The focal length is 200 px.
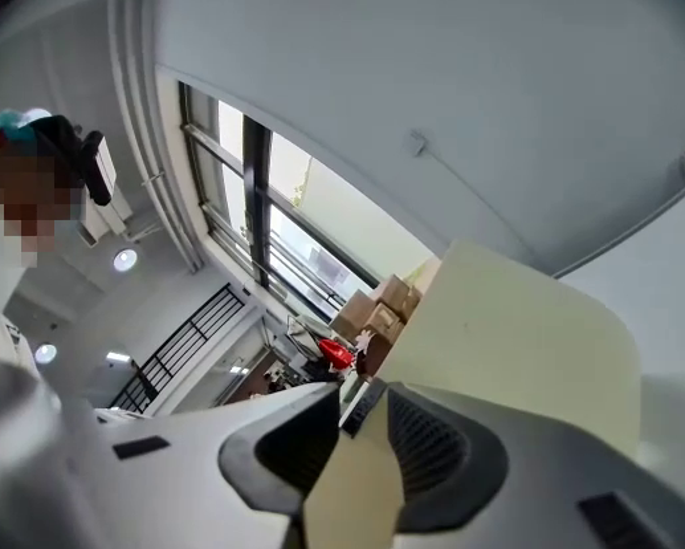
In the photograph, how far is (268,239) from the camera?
2.791 meters

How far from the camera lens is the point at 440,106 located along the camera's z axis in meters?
0.584

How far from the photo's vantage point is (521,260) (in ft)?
2.359

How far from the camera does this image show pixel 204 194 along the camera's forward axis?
3.459m

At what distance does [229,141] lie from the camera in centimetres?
202.8

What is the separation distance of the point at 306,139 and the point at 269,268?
8.705ft

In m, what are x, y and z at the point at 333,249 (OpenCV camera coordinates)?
(-0.092, -0.242, 1.971)

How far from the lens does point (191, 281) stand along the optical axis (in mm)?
4548

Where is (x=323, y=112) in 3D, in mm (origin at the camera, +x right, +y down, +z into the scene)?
(-107, -824, 870)

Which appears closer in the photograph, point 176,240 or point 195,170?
point 195,170

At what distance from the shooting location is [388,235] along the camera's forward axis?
154.5cm

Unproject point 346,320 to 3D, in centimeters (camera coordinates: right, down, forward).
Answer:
(2.3, 27.8, 119.6)

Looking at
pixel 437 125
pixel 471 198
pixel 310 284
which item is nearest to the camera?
pixel 437 125

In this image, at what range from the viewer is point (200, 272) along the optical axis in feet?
15.665

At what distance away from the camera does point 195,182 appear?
323.4 cm

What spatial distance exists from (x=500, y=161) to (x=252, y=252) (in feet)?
10.975

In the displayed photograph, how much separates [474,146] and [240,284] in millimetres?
4554

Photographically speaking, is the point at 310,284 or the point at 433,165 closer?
the point at 433,165

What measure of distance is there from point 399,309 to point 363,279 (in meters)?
0.714

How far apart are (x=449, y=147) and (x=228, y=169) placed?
273.6 centimetres

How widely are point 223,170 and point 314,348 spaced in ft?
9.665

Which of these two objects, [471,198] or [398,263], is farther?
[398,263]

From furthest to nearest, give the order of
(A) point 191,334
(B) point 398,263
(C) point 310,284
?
(A) point 191,334
(C) point 310,284
(B) point 398,263
